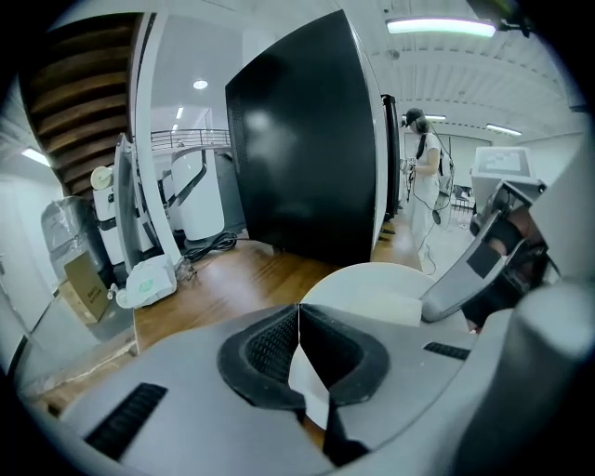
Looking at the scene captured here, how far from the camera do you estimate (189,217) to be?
1311 mm

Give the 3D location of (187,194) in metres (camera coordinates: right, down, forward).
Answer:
(-1.148, -0.449, 1.218)

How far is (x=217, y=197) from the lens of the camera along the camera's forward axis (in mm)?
1409

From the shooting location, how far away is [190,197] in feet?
4.05

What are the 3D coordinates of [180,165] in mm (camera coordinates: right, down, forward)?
(-1189, -735, 1101)

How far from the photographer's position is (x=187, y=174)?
1.15m

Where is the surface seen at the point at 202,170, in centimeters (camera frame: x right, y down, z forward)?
(-99.4, -70.4, 122.6)

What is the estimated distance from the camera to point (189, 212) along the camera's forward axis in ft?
4.24

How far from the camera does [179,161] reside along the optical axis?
1.08m

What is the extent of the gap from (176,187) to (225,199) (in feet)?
1.85

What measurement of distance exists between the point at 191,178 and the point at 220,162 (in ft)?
1.27

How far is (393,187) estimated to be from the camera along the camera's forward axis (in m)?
0.56

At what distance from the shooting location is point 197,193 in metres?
1.26

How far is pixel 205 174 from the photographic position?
126.0cm
